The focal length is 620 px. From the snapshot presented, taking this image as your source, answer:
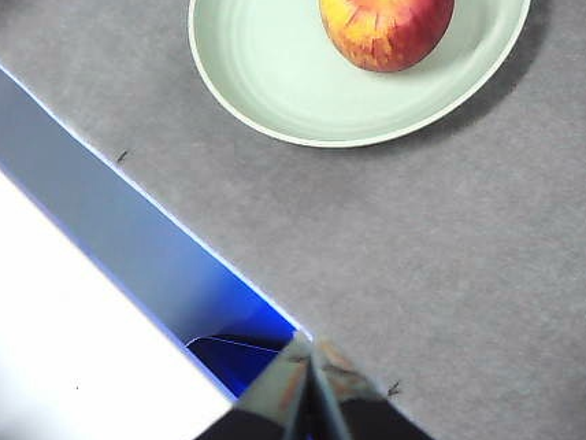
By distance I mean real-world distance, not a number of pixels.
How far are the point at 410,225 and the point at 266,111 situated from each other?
110 mm

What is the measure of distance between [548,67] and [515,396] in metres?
0.179

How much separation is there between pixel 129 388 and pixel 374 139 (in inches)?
7.50

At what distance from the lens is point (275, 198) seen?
35.8 centimetres

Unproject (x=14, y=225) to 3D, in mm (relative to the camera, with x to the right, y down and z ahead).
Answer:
(-175, 4, 396)

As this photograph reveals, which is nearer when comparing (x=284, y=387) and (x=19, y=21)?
(x=284, y=387)

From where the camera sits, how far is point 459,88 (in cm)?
33.5

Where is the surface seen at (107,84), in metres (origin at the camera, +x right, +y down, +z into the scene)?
(-0.123, -0.090, 0.416)

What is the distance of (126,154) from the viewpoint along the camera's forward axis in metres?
0.393

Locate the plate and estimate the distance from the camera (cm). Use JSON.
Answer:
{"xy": [274, 44], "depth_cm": 39.2}

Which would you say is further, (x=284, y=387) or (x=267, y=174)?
(x=267, y=174)

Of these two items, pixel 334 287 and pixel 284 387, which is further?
pixel 334 287

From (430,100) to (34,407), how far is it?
0.280m

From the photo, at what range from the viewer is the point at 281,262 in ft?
1.126

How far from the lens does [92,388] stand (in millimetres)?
344

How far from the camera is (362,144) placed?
355 mm

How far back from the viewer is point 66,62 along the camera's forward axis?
16.94 inches

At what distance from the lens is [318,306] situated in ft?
1.082
